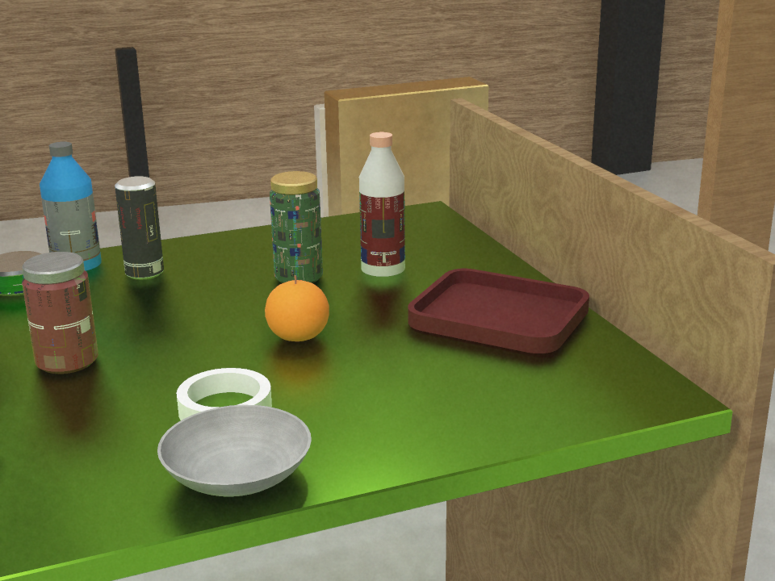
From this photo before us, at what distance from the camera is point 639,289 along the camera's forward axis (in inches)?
51.09

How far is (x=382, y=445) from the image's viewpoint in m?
1.077

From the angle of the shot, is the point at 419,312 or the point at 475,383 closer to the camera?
the point at 475,383

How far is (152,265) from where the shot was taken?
1476 mm

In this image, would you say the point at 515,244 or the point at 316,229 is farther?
the point at 515,244

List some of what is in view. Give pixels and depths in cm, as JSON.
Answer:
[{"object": "can", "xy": [140, 227], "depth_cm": 144.8}, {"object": "tray", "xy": [500, 310], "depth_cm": 136.5}]

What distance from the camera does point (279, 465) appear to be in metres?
1.036

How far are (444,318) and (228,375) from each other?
280 mm

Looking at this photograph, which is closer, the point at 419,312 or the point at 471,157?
the point at 419,312

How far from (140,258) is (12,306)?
17.7 centimetres

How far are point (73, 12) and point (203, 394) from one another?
120.77 inches

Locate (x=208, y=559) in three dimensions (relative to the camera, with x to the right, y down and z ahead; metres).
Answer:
(-0.361, 0.543, 2.178)

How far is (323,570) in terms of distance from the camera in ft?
7.030

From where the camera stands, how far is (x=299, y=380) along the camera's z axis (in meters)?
1.205

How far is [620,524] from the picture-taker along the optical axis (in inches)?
56.28

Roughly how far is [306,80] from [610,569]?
301.9 centimetres

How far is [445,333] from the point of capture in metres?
1.305

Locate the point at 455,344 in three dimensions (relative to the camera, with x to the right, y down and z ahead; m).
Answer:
(0.081, 0.064, 1.285)
